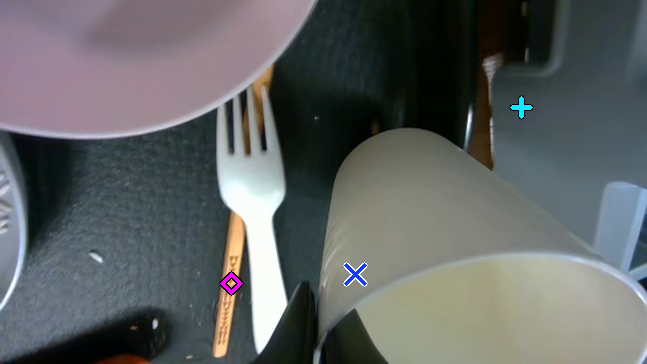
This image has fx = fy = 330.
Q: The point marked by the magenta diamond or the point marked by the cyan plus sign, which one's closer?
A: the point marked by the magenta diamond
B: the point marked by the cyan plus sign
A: B
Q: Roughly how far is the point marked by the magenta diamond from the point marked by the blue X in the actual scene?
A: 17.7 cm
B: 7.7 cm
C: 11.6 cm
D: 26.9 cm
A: C
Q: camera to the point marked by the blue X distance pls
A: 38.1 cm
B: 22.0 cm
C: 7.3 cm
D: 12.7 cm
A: C
